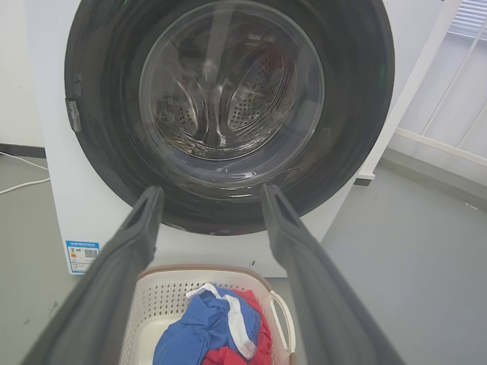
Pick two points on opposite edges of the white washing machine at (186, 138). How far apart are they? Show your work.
True size ≈ 54.8 cm
Edge pixels: (44, 138), (376, 138)
Size in the image = 376 - 44 = 332 px
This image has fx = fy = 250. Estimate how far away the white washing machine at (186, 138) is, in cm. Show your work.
Depth = focal length × true size / size in the image = 250 × 54.8 / 332 = 41.3 cm
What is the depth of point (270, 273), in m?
0.675
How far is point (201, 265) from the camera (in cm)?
53.4
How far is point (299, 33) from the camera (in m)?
0.356
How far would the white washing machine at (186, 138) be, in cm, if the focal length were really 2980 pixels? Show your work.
Depth = focal length × true size / size in the image = 2980 × 54.8 / 332 = 491.9 cm
